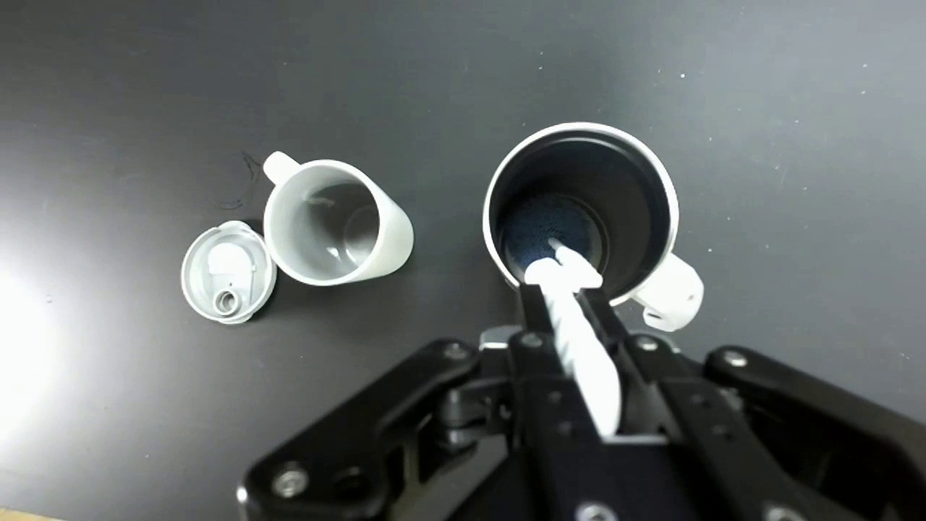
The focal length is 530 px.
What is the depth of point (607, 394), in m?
0.127
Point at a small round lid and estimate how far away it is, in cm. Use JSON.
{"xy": [229, 268], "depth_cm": 48.7}
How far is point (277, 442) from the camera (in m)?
0.492
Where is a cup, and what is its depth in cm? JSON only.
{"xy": [338, 236], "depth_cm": 47.0}
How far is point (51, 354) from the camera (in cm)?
52.1
